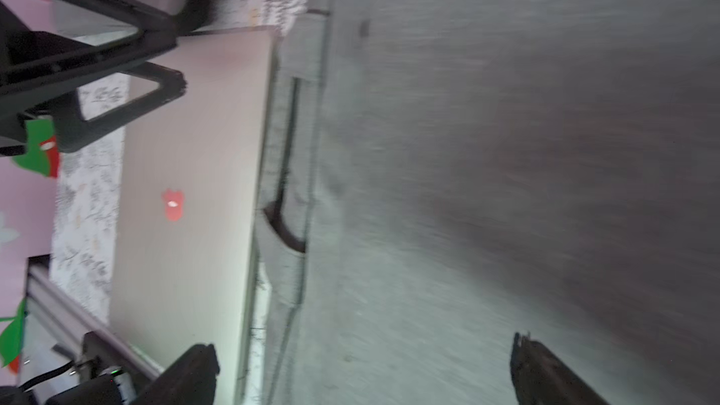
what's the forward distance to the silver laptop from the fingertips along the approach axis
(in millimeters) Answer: 196
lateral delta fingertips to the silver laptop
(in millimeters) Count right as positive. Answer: -181
